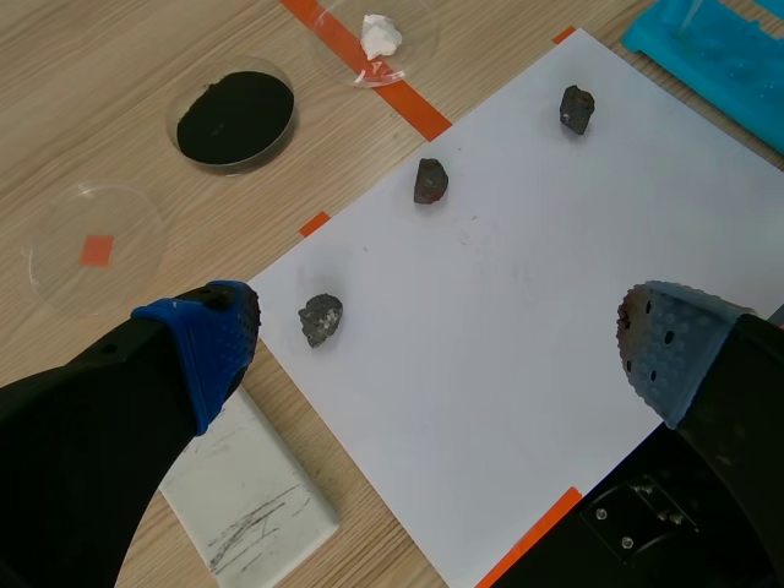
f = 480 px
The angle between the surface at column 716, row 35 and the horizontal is 5 degrees.
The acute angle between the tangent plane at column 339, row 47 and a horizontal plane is 0 degrees.
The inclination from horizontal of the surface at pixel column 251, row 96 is 1 degree.
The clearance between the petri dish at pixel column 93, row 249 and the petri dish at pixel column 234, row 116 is 38 mm.
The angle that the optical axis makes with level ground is 70 degrees.
